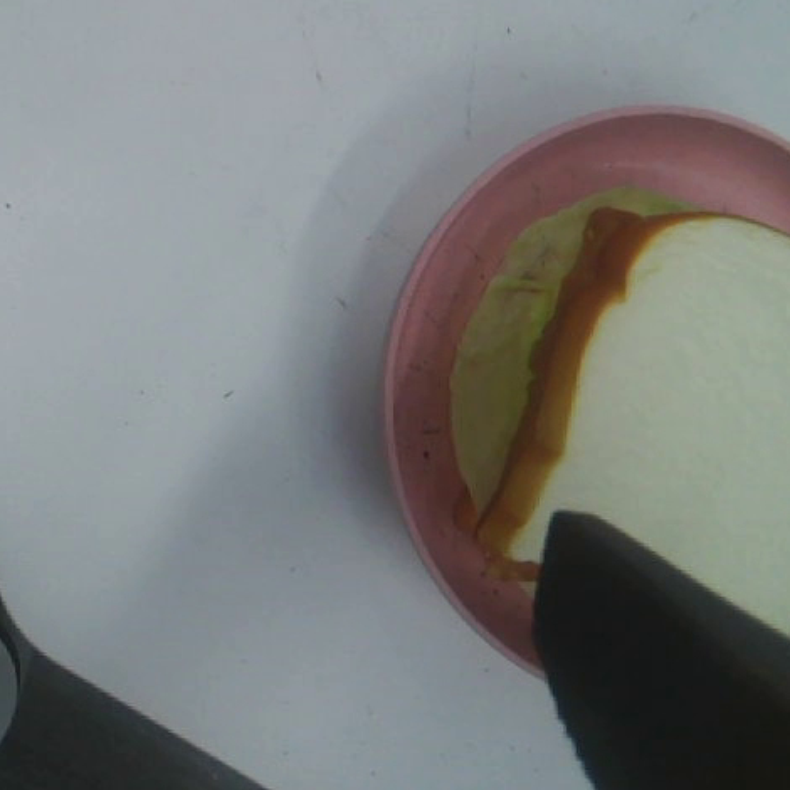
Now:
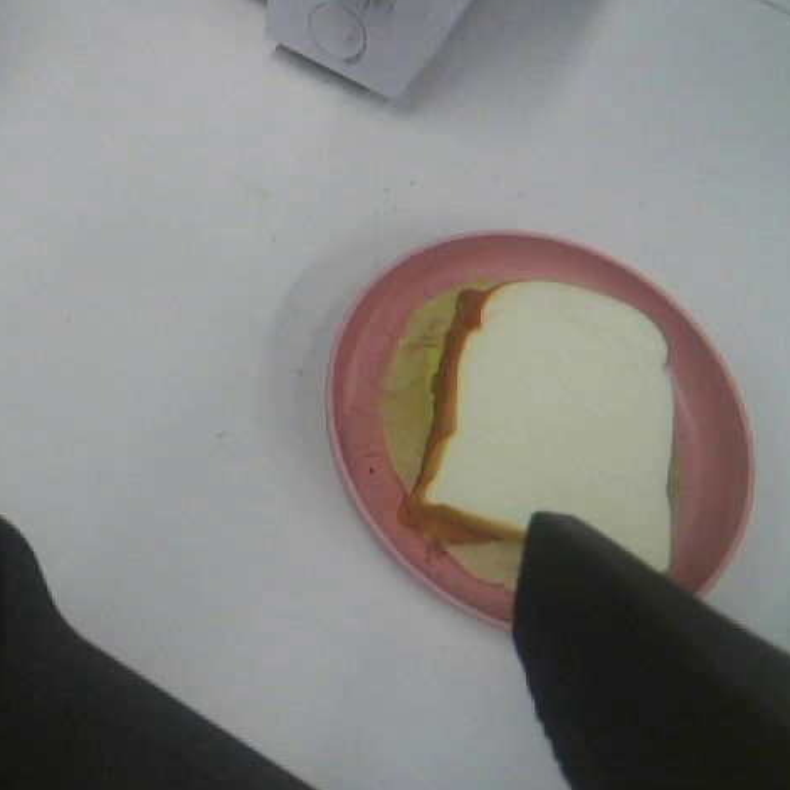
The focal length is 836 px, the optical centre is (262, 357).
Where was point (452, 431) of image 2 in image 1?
[559, 454]
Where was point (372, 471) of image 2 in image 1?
[427, 454]
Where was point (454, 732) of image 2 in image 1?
[484, 765]
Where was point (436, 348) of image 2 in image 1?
[543, 297]
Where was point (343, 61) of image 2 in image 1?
out of view
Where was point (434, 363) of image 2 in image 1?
[538, 322]
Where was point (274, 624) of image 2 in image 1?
[283, 642]
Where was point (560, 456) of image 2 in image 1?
[697, 496]
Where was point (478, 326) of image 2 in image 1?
[620, 293]
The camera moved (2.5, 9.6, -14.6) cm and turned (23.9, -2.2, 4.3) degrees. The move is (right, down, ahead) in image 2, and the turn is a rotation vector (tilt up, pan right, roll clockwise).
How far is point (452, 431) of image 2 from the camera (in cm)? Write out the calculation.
Match in image 1: (559, 454)
Lens distortion: small
With the camera's turn undone = (559, 454) rotated by (-23.9, 2.2, -4.3) degrees = (665, 825)
Shift in y = 825 - 431 = 394 px
Pixels from centre = 825 - 357 = 468 px
Depth = (focal length · move down - pixels from centre · move ahead) / shift = (836 · 9.6 - 468 · (-14.6)) / 394 = (8025.6 - (-6832.8)) / 394 = 14858.4 / 394 = 37.7 cm
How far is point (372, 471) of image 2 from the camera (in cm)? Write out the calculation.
Match in image 1: (427, 454)
Lens distortion: small
With the camera's turn undone = (427, 454) rotated by (-23.9, 2.2, -4.3) degrees = (511, 835)
Shift in y = 835 - 471 = 364 px
Pixels from centre = 835 - 357 = 478 px
Depth = (focal length · move down - pixels from centre · move ahead) / shift = (836 · 9.6 - 478 · (-14.6)) / 364 = (8025.6 - (-6978.8)) / 364 = 15004.4 / 364 = 41.2 cm
